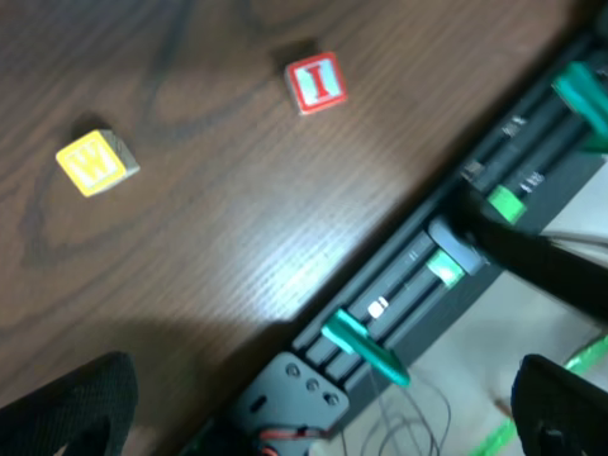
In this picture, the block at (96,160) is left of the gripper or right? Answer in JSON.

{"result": "left"}

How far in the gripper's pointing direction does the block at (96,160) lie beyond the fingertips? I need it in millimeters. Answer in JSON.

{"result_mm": 166}

